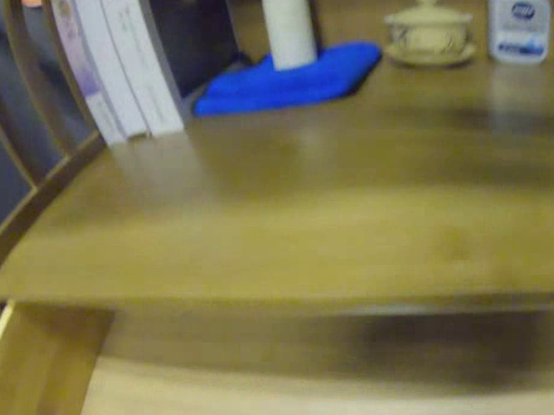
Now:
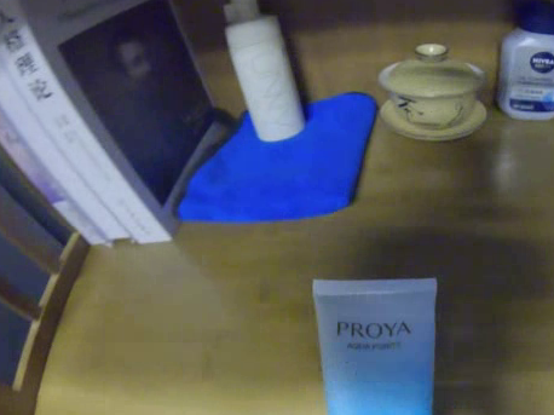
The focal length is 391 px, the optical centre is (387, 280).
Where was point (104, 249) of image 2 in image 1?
[117, 147]
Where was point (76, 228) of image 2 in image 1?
[99, 124]
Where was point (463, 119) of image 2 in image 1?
[454, 49]
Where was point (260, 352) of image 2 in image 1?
[242, 183]
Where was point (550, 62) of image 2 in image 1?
[530, 11]
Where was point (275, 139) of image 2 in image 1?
[288, 66]
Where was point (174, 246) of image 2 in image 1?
[185, 135]
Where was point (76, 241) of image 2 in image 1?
[95, 138]
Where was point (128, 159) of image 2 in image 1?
[165, 54]
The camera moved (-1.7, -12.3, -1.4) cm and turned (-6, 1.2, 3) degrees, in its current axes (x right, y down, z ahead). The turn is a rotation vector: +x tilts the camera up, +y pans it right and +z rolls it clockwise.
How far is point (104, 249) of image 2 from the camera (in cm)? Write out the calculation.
Same point in image 1: (117, 147)
Lens distortion: too large to triangulate
Depth by eye ≈ 26.7 cm
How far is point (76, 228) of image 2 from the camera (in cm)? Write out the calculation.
Same point in image 1: (99, 124)
Lens distortion: too large to triangulate
Depth by eye ≈ 24.6 cm
